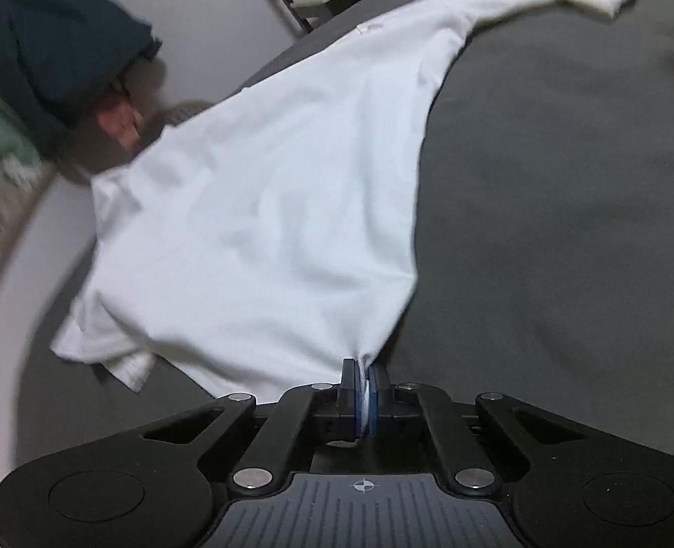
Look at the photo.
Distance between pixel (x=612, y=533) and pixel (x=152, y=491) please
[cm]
Best guess: 7.6 cm.
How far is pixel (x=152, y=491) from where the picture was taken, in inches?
That's 2.1 in.
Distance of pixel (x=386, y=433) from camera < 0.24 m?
yes
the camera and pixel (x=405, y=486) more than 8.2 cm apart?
no
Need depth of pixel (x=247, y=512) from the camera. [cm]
It's about 5.3 cm away.
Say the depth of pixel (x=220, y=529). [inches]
Roughly 1.9 in from the viewpoint.
